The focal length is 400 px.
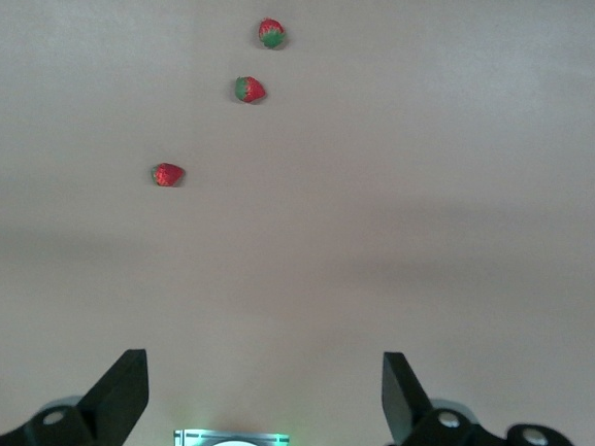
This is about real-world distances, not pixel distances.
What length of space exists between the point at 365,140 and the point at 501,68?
0.660 ft

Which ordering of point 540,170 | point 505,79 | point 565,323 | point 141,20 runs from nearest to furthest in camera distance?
point 141,20
point 505,79
point 540,170
point 565,323

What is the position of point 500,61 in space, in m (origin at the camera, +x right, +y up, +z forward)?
(0.268, 0.213, 0.519)

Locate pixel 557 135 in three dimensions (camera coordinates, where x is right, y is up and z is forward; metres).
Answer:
(0.362, 0.122, 0.551)

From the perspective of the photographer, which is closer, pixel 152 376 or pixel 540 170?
pixel 540 170

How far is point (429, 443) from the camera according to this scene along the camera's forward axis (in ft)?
0.32

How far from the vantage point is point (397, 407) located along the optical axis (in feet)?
0.42

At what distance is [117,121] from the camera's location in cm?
52.5

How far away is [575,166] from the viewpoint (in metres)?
0.56

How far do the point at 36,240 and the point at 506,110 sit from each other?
686mm

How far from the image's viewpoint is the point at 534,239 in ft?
1.95

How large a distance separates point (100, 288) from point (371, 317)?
0.41 m

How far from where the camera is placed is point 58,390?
646 millimetres

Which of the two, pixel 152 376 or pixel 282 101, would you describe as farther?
pixel 152 376

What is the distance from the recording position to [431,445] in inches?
3.81

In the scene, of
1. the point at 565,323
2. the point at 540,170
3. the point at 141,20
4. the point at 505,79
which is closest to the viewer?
the point at 141,20

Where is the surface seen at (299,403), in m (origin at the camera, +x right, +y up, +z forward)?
(0.003, -0.301, 0.669)

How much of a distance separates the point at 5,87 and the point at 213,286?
1.259 feet

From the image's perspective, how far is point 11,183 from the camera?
21.45 inches

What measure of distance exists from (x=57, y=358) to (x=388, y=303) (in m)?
0.53

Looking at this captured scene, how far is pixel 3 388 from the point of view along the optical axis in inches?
25.26

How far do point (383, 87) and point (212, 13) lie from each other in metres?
0.24
